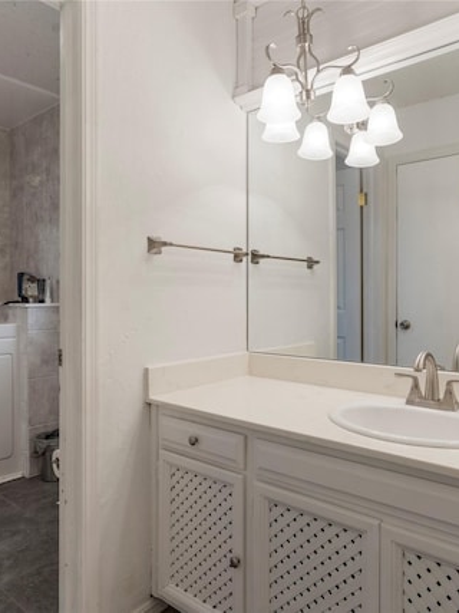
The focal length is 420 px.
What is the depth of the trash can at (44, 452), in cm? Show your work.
Edge pixels: (46, 431), (46, 482)
True span ≈ 30.9 cm
Span in pixels = 482 - 431 = 51 px
Depth = focal length * true span / span in pixels = 420 * 30.9 / 51 = 254.5 cm
